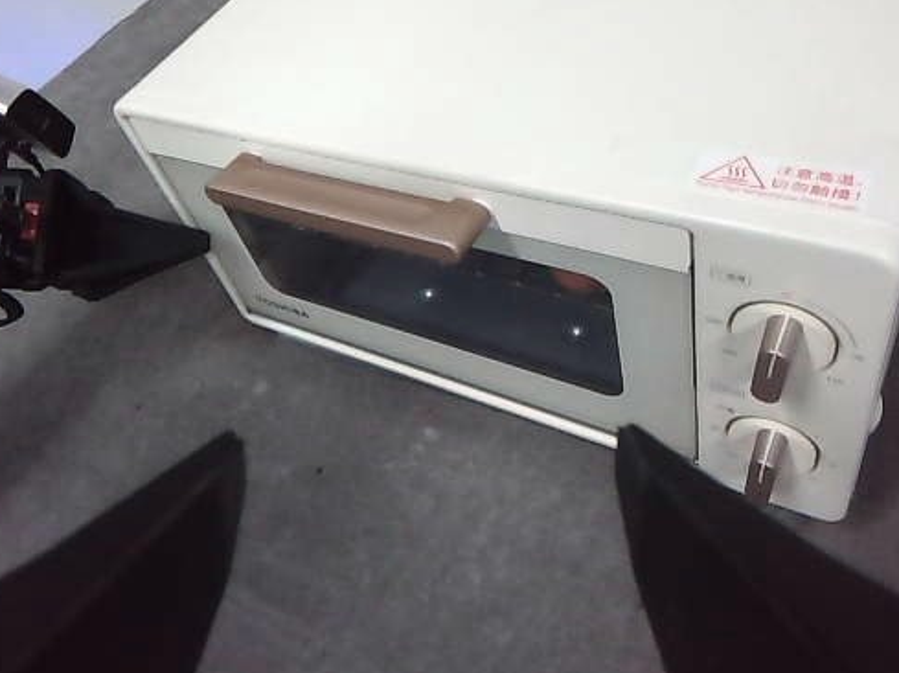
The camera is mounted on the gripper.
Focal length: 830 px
**Aligning with the oven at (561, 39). Lateral correction? Vertical correction? [inches]**
Right 2.3 inches, then up 1.1 inches

**What's the remaining forward stroke to the oven? [inches]**
Around 10.8 inches

